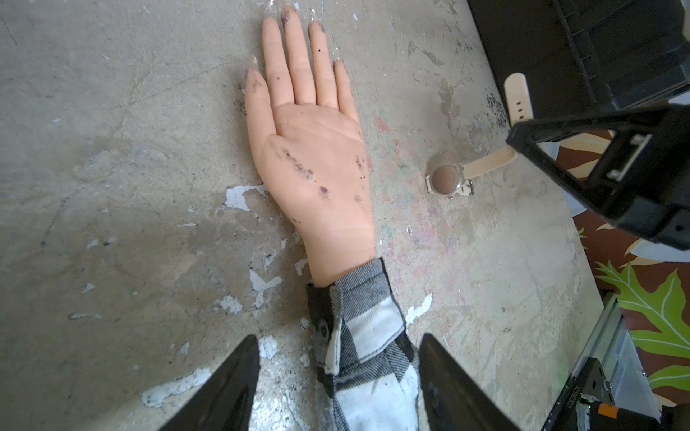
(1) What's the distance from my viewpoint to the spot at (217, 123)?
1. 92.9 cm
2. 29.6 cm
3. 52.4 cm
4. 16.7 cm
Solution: 4
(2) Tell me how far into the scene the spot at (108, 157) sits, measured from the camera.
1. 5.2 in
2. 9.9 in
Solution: 1
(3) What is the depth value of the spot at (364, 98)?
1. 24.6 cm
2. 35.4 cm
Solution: 1
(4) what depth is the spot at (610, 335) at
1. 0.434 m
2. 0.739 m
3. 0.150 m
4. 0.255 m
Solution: 1
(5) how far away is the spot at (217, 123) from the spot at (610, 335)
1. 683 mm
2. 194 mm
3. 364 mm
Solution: 1
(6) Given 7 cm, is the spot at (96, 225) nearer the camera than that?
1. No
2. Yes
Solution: 1
